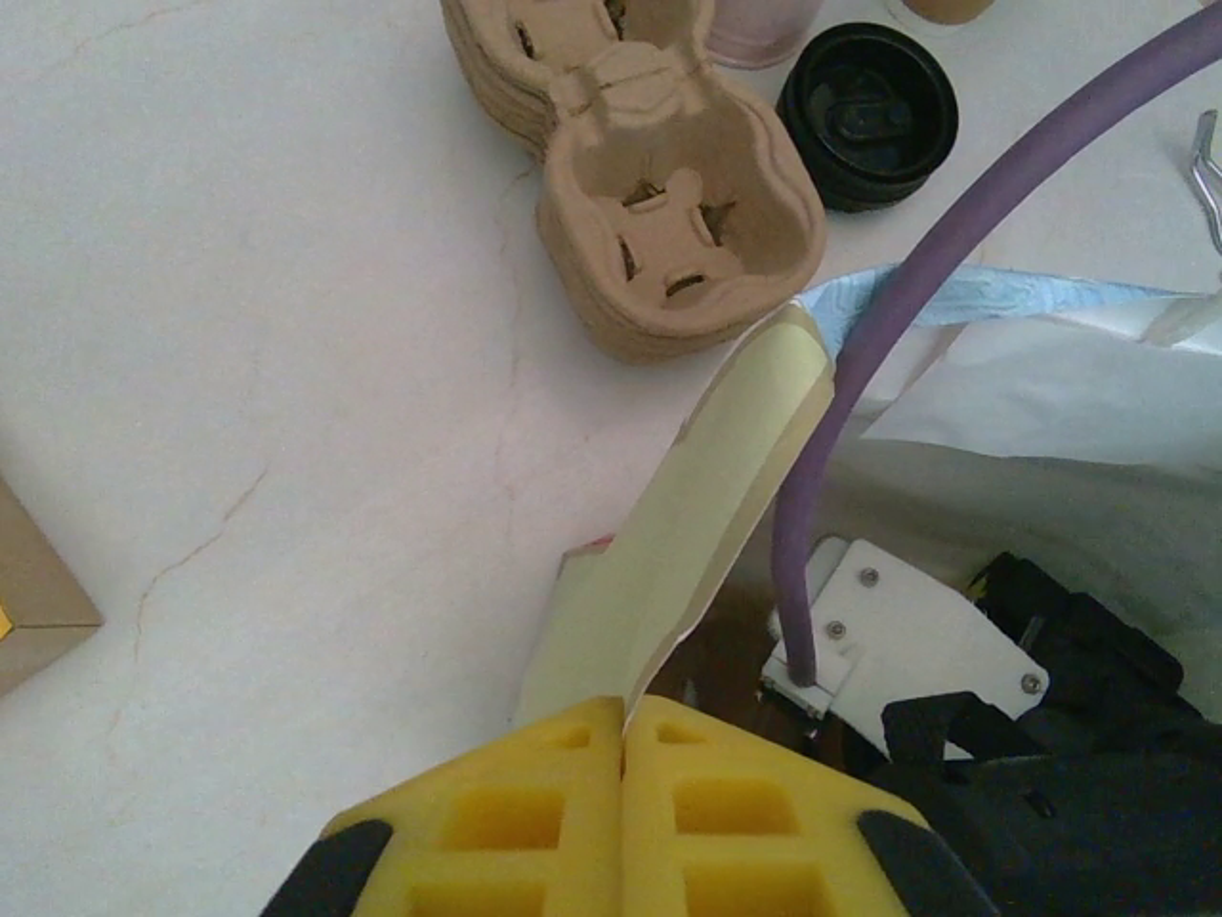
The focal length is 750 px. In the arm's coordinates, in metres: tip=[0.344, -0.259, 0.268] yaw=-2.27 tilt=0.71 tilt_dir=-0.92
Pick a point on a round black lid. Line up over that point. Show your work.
Round black lid: pixel (879, 115)
Where the gripper would land: (521, 670)
Error right in the image ≈ 0.181 m
Error up in the image ≈ 0.277 m
Image right, in the arm's axes = (cos(yaw), sin(yaw)) = (cos(-2.27), sin(-2.27)) = (-0.644, -0.765)
Image up, in the arm's axes = (-sin(yaw), cos(yaw)) = (0.765, -0.644)
Move = error right * image right + error up * image up = 0.181 * (-0.644, -0.765) + 0.277 * (0.765, -0.644) = (0.095, -0.317) m
New position = tip + move = (0.344, -0.259) + (0.095, -0.317) = (0.439, -0.576) m
Distance to move = sqrt(0.095^2 + (-0.317)^2) = 0.331 m
Lined up before moving (within 0.02 m)? 0.331 >= 0.02, so no
